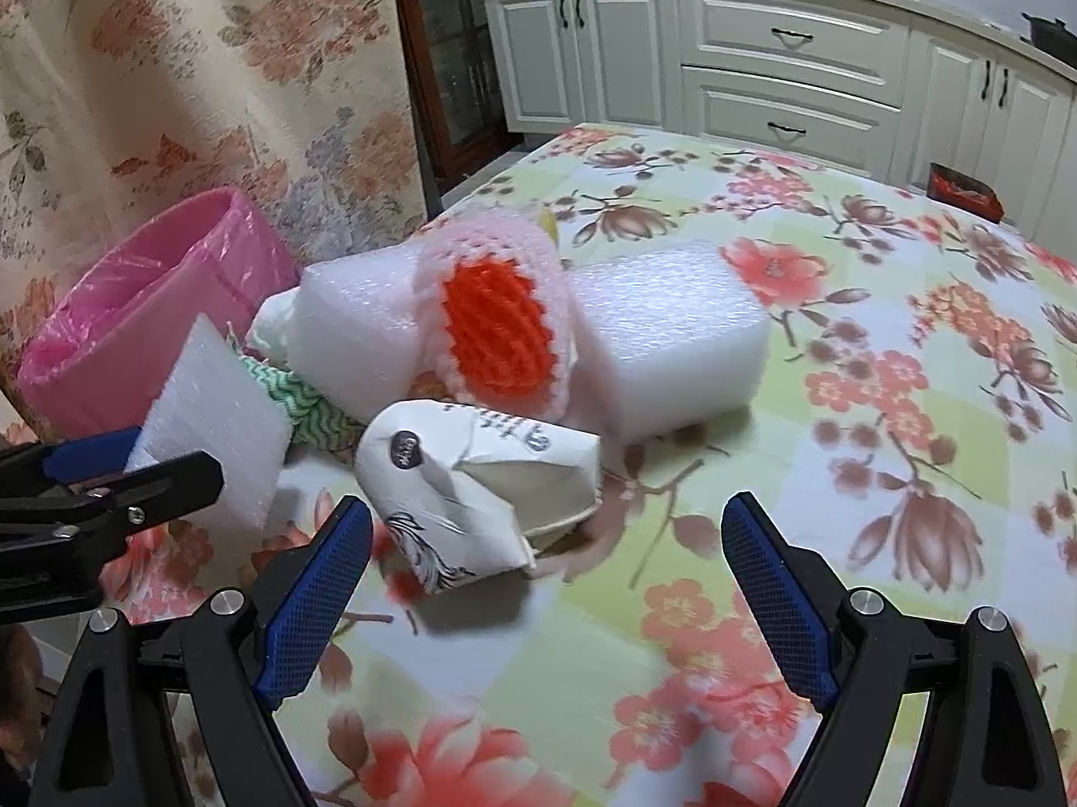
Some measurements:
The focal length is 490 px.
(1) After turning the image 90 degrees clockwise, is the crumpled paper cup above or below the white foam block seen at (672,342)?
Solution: above
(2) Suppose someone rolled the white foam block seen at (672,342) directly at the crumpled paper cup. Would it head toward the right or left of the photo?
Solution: left
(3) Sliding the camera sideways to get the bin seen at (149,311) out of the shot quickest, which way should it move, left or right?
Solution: right
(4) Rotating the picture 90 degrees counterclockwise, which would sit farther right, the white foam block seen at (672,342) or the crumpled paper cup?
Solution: the crumpled paper cup
